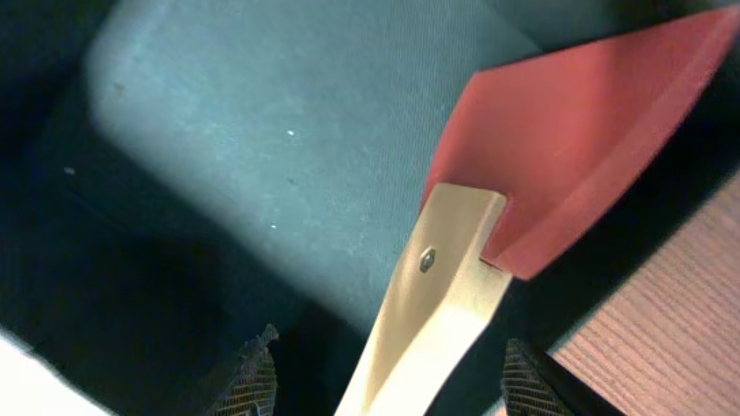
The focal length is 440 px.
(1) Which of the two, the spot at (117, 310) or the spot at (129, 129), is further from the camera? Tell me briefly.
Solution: The spot at (129, 129), it's more distant.
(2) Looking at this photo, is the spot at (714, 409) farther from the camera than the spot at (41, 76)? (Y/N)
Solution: Y
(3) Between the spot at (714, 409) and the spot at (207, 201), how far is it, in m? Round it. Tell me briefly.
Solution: The distance is about 0.26 metres.
